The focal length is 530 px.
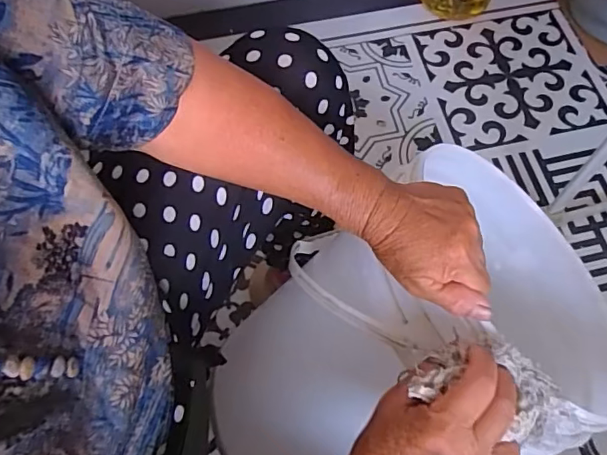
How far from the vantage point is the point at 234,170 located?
0.387 metres

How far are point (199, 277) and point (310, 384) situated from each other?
0.152 meters

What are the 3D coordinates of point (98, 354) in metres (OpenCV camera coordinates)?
(-0.123, 0.075, 0.344)

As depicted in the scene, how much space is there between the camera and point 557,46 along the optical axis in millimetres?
1056

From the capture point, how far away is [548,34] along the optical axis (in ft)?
3.515

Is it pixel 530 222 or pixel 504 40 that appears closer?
pixel 530 222

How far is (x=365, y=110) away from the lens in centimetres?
102.0

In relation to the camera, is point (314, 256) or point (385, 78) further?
point (385, 78)

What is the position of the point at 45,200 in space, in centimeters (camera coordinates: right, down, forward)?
(-14.1, -1.6, 30.2)

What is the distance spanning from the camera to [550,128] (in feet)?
3.218

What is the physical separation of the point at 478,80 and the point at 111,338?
0.913 m

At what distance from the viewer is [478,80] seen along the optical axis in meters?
1.034

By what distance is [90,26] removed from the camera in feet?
0.968

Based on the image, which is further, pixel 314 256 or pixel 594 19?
pixel 594 19

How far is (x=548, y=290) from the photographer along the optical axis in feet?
2.084

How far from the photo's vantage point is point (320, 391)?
529mm

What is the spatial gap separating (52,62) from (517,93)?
94.5 cm

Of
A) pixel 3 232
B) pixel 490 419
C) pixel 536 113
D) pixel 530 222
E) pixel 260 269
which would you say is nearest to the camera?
pixel 3 232

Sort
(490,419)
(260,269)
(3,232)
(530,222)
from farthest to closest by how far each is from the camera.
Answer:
(260,269)
(530,222)
(490,419)
(3,232)

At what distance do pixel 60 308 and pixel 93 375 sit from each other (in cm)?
5.0

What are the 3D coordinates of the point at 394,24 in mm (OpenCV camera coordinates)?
(201, -446, 1103)

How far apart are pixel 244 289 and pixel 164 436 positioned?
46.0cm

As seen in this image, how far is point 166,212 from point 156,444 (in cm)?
19.4
